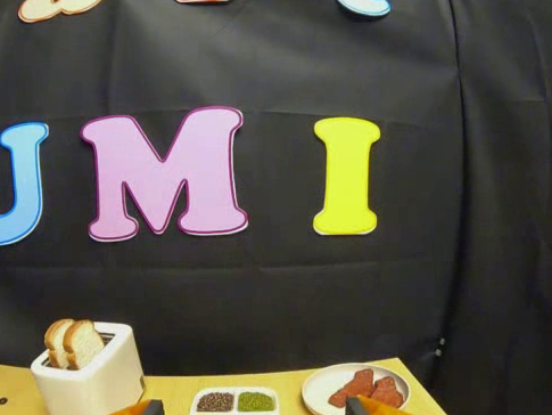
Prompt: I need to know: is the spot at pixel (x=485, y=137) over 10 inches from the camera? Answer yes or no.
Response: yes

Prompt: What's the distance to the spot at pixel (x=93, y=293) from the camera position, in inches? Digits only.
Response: 29.5

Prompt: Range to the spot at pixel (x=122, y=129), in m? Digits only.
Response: 0.744

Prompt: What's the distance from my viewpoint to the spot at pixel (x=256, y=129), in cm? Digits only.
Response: 80.9

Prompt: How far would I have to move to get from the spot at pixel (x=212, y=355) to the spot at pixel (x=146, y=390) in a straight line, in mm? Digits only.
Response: 213

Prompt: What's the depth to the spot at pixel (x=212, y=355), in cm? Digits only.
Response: 79.4

